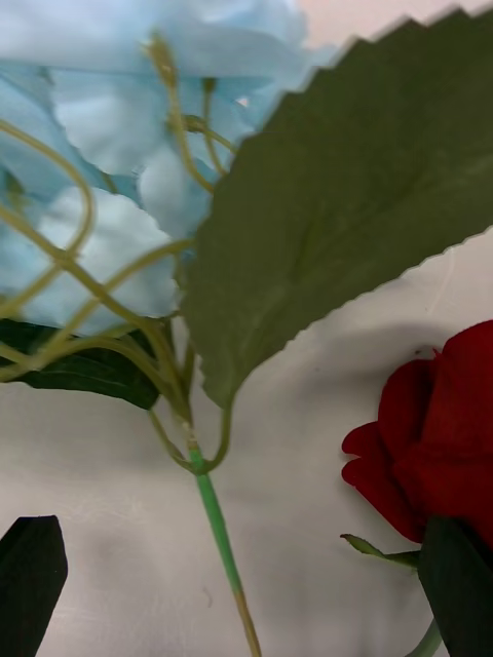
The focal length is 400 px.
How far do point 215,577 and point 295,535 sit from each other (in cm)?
3.1

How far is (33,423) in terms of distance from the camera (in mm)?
141

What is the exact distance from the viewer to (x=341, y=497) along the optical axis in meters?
0.15

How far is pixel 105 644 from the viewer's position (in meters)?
0.13

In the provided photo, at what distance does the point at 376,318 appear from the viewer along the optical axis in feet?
0.51

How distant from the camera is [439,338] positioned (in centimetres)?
15.6

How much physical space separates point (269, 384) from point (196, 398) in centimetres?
2.7

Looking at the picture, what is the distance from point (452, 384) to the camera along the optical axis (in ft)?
0.36

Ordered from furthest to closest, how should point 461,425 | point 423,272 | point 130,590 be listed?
point 423,272 > point 130,590 > point 461,425

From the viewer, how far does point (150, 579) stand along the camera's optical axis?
0.14 m

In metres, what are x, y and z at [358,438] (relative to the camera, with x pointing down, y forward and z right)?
(0.040, 0.144, 0.041)

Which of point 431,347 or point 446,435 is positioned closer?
point 446,435

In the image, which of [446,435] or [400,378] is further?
[400,378]

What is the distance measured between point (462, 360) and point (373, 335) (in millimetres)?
47

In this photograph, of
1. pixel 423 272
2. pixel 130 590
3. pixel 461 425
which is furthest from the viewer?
pixel 423 272

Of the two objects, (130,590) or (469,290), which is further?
(469,290)

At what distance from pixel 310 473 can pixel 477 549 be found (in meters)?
0.07

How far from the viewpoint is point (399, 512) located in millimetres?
127

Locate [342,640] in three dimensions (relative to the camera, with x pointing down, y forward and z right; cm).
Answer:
(10.9, 14.0, 3.4)

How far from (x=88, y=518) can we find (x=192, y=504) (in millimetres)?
36

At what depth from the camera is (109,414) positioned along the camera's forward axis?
144 mm

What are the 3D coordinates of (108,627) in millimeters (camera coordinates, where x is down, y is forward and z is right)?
(102, 135, -46)
